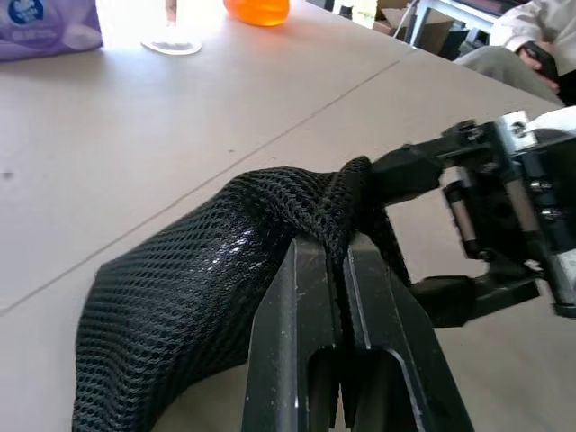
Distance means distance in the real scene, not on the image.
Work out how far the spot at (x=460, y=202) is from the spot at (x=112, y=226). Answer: 18.6 centimetres
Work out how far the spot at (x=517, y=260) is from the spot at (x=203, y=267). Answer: 12.2 centimetres
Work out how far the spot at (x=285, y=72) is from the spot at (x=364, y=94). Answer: 9.3 centimetres
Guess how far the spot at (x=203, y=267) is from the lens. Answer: 11.7 centimetres
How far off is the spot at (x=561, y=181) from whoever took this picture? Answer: 12.0 centimetres
